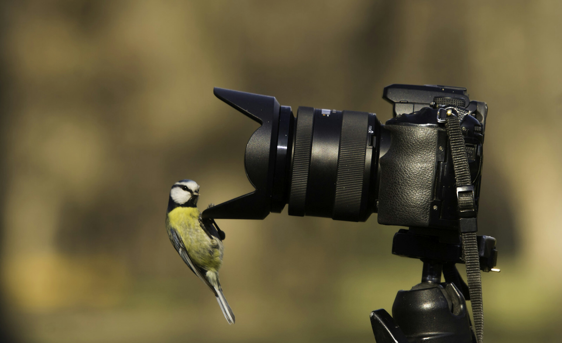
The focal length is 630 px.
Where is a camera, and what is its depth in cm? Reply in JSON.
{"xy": [358, 158], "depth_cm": 46.8}
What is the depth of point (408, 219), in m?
0.448
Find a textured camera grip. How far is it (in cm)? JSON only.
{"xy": [408, 176], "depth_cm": 44.9}
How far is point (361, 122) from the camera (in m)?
0.474
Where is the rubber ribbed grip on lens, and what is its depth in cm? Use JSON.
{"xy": [351, 165], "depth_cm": 46.8}
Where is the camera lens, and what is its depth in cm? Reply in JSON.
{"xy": [304, 162], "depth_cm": 47.1}
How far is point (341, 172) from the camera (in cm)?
46.8
